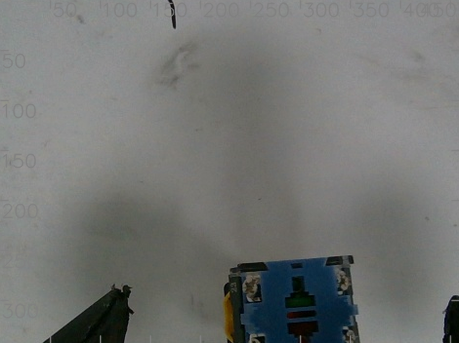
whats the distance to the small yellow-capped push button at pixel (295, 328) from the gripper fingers approximately 10 millimeters
